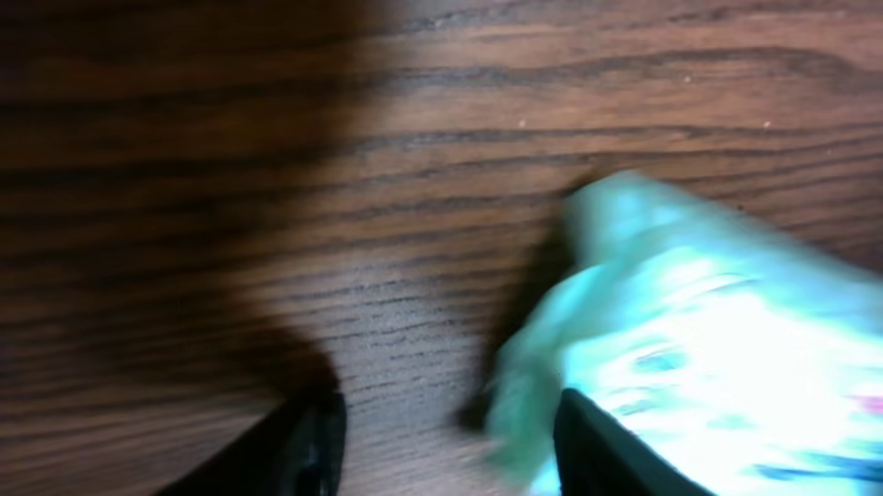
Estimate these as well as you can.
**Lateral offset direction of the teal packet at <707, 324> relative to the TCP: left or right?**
right

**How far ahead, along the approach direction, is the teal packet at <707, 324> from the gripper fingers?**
14 mm

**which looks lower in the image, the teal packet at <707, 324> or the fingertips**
the fingertips

